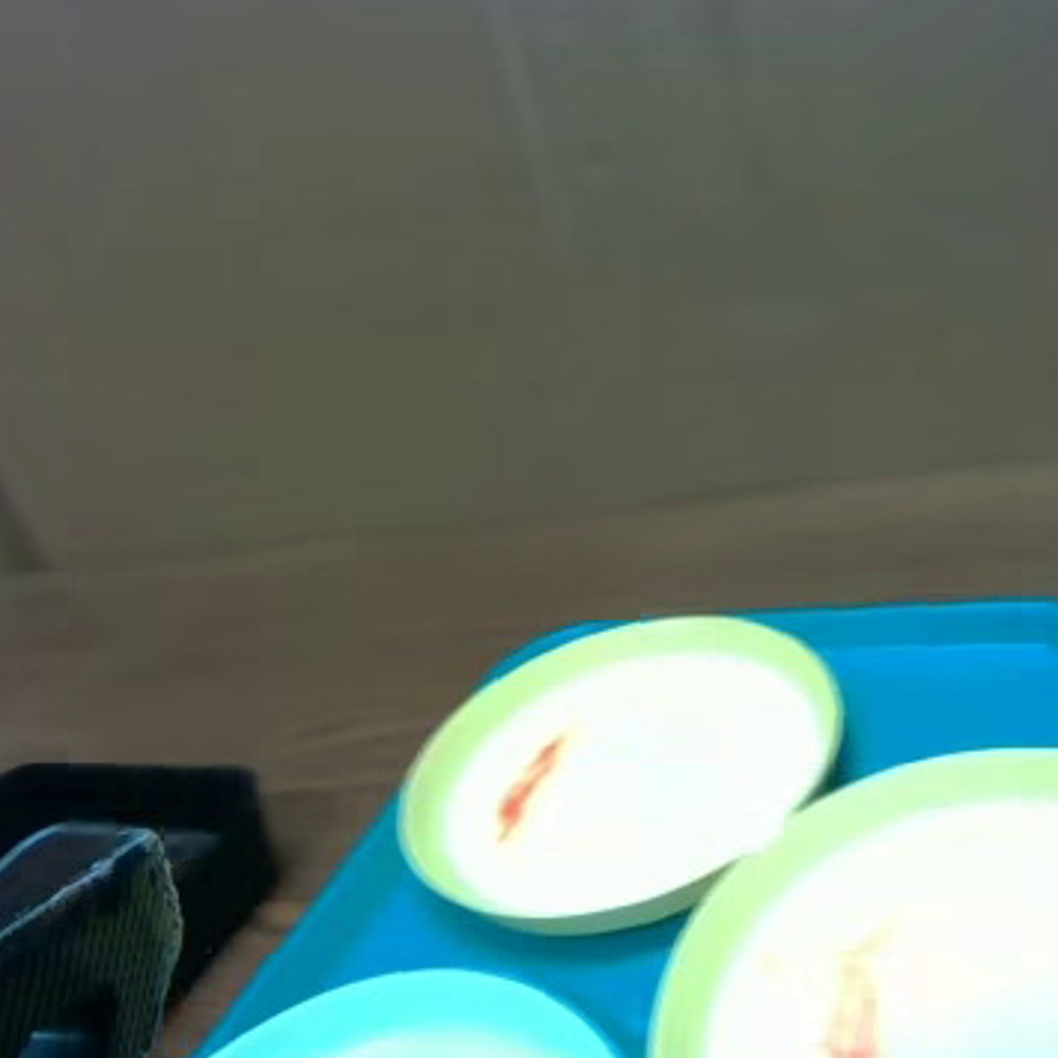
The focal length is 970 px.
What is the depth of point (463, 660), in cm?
55.5
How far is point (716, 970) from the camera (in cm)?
29.3
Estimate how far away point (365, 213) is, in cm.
67.6
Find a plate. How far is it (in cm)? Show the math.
Position in the image: (624, 764)
Edge pixels: (420, 878), (828, 674)
Span in the image = √((828 − 420)² + (878 − 674)²) = 456 px
Physical span ≈ 18.1 cm
Depth = focal length × physical span / span in the image = 970 × 18.1 / 456 = 38.5 cm
